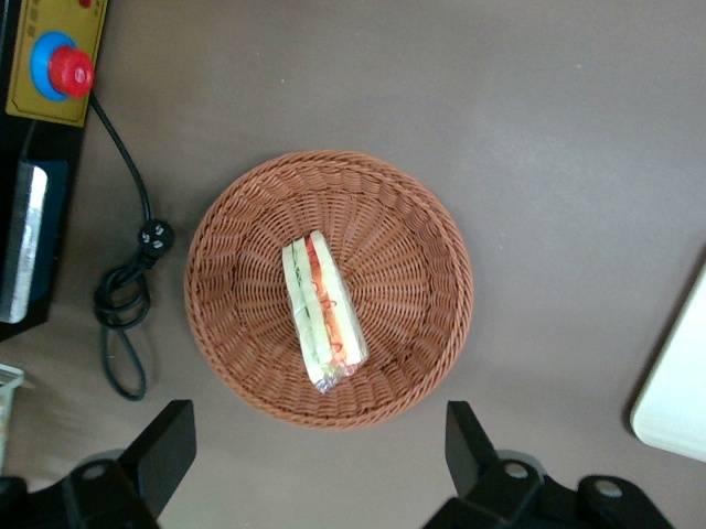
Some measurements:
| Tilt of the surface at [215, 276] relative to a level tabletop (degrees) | 60 |
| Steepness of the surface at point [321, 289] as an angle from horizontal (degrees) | 37 |
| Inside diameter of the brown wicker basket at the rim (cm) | 27 |
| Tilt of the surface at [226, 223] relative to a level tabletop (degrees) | 63 |
